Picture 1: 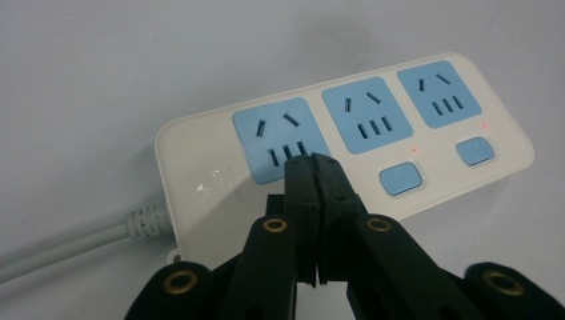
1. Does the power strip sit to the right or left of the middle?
Right
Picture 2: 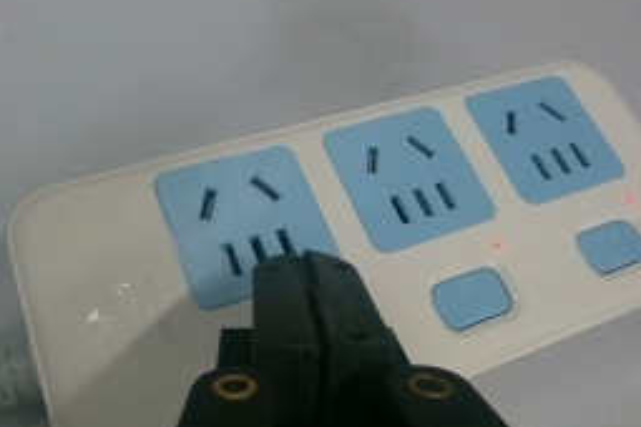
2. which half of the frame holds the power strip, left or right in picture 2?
Right
